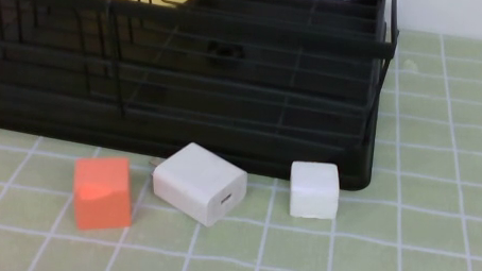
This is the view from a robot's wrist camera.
For this photo, is the rack or the orange block at [102, 178] closer to the camera?
The orange block

For this image, determine the depth of the white block at [194, 180]. (in m)
Around 0.470 metres

How far apart are the orange block at [102, 178] and the white block at [194, 180] in real space, point to point (m)?
Around 0.066 metres

Teleop here, how wide is the orange block at [102, 178] so I can set the jaws (m)?
Around 0.036 metres

Measure the width of the white block at [194, 180] from the image. (in m)
Around 0.063 metres

